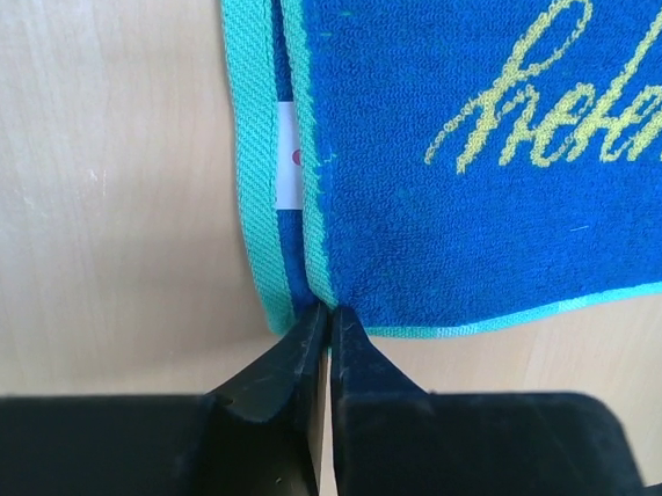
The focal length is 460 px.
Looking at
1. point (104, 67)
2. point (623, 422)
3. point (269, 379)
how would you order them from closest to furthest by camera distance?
point (269, 379)
point (104, 67)
point (623, 422)

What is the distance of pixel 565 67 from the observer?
0.134m

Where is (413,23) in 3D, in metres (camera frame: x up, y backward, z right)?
(0.058, -0.119, 0.021)

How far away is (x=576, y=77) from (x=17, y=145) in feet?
0.505

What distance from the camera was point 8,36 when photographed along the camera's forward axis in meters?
0.101

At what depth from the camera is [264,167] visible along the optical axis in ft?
0.413

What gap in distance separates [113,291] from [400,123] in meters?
0.095

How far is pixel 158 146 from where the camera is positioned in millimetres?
118

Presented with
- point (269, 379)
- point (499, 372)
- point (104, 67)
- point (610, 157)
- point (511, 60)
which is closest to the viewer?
point (269, 379)

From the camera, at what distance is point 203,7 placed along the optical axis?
0.108m

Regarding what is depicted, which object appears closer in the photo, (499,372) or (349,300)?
(349,300)

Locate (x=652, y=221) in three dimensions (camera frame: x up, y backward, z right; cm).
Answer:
(1.0, -16.7, 12.2)

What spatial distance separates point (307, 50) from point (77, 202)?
71 mm

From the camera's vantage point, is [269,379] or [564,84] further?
[564,84]

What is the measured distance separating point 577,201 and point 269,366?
123 mm

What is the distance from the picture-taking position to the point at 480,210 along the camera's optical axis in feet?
0.476

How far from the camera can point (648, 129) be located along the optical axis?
150 millimetres

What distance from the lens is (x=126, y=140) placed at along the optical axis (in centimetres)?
11.6

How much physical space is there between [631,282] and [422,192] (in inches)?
4.13

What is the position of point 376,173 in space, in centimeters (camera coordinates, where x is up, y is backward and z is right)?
(2.2, -13.2, 1.3)

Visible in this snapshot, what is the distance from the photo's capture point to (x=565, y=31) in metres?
0.130

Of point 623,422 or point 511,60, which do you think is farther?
point 623,422

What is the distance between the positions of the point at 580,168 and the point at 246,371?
5.02 inches
